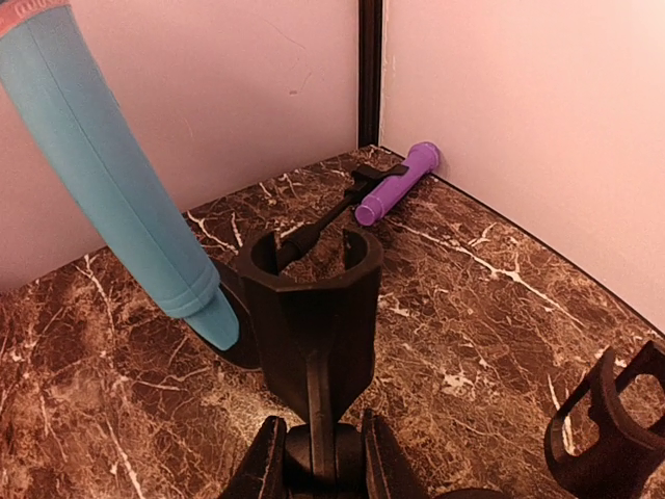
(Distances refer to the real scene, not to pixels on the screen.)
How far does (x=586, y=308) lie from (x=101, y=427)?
50.9cm

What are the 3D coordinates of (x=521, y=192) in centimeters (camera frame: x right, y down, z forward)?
(27.7, -8.1, 44.2)

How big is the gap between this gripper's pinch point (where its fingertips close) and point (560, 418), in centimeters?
8.4

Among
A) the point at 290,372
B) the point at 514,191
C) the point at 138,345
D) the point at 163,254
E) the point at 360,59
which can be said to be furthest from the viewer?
the point at 360,59

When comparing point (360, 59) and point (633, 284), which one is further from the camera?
point (360, 59)

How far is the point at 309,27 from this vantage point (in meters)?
0.48

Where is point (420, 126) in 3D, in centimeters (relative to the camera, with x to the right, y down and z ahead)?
(16.3, -20.8, 55.7)

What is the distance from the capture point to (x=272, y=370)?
9.1 cm

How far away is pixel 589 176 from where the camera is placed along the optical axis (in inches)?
13.45

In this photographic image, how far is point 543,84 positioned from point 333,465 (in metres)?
0.46

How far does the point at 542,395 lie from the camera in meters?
0.26

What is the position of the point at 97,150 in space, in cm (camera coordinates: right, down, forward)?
(-7.4, -3.3, 9.7)

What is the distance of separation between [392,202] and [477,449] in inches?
11.23

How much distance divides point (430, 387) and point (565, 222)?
0.30 m

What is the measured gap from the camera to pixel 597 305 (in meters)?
0.33

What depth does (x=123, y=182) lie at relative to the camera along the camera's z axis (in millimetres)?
108

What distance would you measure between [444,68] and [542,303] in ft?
1.17

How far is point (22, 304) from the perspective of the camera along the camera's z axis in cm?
34.9

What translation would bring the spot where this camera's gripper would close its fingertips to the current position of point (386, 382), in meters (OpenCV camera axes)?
(0.053, 0.059, 0.191)

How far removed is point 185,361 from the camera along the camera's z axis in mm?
302

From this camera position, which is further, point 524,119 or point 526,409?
point 524,119

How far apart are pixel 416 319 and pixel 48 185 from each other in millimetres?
491

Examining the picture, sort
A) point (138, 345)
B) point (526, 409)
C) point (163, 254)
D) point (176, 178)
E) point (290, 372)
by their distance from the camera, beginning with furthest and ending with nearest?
point (176, 178)
point (138, 345)
point (526, 409)
point (163, 254)
point (290, 372)

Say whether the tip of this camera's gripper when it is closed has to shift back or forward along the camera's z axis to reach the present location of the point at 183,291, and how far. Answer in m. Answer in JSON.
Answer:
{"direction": "forward", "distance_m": 0.044}

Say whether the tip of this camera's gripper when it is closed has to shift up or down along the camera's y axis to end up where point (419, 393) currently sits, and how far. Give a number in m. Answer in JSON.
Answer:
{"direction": "down", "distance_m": 0.067}

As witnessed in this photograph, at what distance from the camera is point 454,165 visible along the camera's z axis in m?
0.53

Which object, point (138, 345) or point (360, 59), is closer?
point (138, 345)
